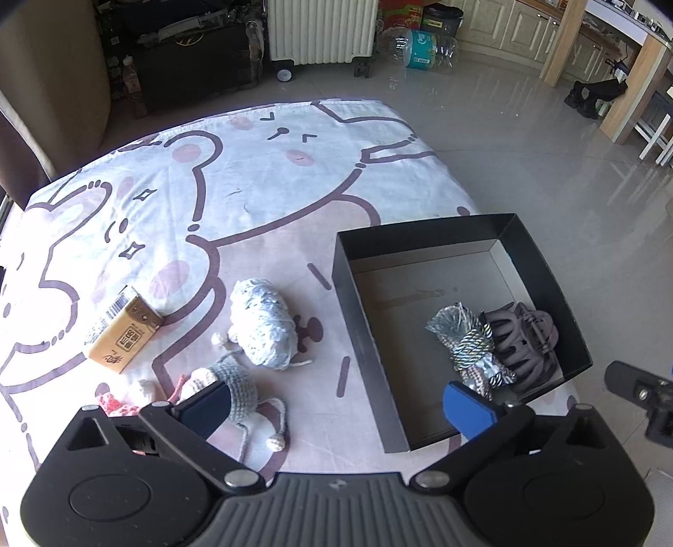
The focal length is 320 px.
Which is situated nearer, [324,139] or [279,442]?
[279,442]

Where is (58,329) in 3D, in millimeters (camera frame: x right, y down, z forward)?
(-322, 53, 266)

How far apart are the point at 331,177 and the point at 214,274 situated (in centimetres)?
19.1

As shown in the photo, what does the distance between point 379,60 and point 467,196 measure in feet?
3.331

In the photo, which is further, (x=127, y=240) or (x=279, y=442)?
(x=127, y=240)

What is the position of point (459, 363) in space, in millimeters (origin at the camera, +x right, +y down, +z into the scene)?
(105, 74, 253)

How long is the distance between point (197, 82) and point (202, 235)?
29.39 inches

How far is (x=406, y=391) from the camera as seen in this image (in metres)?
0.258

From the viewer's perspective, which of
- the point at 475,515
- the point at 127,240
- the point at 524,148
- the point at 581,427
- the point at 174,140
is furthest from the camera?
the point at 524,148

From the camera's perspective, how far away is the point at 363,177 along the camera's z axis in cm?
40.5

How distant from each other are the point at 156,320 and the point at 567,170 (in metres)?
1.130

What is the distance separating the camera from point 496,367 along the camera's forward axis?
24.1 centimetres

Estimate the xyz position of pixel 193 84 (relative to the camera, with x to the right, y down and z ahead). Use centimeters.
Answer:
(-42.3, -58.1, 78.3)

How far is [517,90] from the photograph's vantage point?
1151 mm

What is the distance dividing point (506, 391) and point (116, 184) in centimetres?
55.6

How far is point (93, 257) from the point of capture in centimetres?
32.0

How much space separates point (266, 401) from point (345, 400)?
66mm

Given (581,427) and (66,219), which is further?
(66,219)

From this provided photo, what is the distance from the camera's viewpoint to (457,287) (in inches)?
12.60

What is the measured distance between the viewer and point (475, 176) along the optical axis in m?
0.708

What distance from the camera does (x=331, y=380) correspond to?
26.3 centimetres

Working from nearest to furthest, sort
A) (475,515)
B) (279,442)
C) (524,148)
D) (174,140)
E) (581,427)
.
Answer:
1. (475,515)
2. (581,427)
3. (279,442)
4. (174,140)
5. (524,148)

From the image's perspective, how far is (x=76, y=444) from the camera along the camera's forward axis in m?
0.058
